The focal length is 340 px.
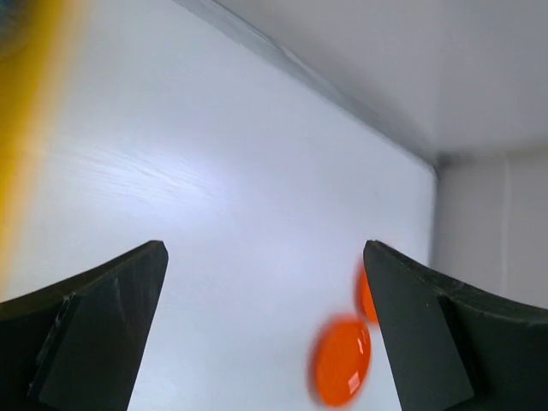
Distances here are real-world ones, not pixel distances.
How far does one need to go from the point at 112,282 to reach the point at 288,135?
1.356 ft

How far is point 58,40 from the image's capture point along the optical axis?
0.961 ft

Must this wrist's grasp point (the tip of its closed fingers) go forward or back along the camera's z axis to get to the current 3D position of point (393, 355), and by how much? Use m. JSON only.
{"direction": "back", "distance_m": 0.034}

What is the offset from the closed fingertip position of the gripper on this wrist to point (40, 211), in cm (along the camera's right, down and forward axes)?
(-19.7, -1.6, 13.6)

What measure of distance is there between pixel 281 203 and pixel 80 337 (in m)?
0.399

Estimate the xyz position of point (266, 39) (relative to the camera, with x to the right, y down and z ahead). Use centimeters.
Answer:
(-1.3, -23.6, 46.0)

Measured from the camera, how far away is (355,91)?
0.569 m

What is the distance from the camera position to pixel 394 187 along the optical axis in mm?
697

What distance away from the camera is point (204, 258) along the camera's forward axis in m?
0.395

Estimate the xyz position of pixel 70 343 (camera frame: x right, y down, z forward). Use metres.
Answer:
(-0.051, 0.033, 0.082)

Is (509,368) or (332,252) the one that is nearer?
(509,368)

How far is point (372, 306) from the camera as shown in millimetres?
630

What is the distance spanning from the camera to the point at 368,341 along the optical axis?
0.611 m

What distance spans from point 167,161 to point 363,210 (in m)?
0.383

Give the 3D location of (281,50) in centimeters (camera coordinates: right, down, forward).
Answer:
(0.7, -22.9, 47.8)

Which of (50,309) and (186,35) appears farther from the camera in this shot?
(186,35)

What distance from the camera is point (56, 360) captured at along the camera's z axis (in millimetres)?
77

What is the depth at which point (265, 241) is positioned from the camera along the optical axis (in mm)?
459

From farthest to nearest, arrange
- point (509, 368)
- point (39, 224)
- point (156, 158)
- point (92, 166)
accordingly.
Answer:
point (156, 158) > point (92, 166) > point (39, 224) > point (509, 368)

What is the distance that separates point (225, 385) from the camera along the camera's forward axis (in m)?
0.416

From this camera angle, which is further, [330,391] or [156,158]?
[330,391]

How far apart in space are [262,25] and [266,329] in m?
0.411

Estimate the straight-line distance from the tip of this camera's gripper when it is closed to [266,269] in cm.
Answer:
31.8

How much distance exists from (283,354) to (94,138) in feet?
1.226

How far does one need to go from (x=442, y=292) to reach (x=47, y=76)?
342 millimetres

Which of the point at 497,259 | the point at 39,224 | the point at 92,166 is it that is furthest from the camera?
the point at 497,259

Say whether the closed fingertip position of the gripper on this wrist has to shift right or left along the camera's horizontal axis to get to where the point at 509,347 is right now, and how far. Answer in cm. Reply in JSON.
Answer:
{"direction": "right", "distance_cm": 4.7}
